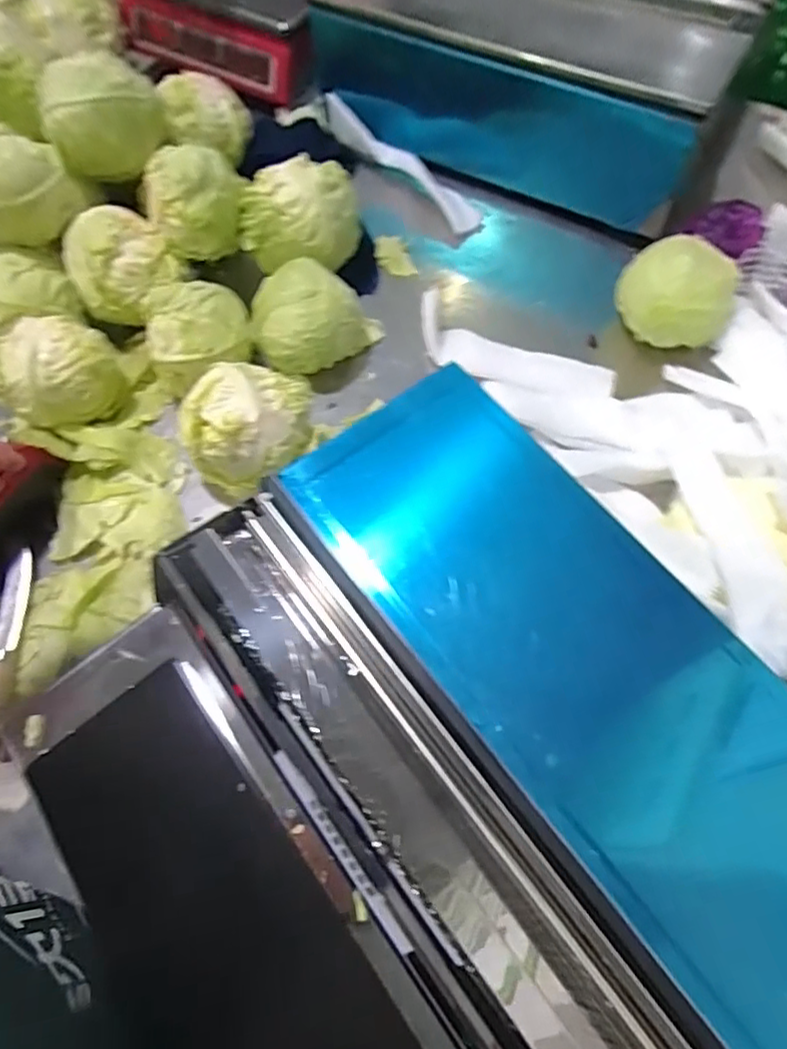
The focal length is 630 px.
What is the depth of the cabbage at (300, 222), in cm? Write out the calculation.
Endpoints: (240, 216), (359, 216)
Physical size ≈ 13.2 cm
Size in the image = 359 − 240 = 119 px
Depth = focal length × physical size ÷ size in the image = 630 × 13.2 ÷ 119 = 69.9 cm
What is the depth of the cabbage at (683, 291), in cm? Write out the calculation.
Endpoints: (613, 291), (736, 291)
Physical size ≈ 13.4 cm
Size in the image = 736 − 613 = 123 px
Depth = focal length × physical size ÷ size in the image = 630 × 13.4 ÷ 123 = 68.6 cm
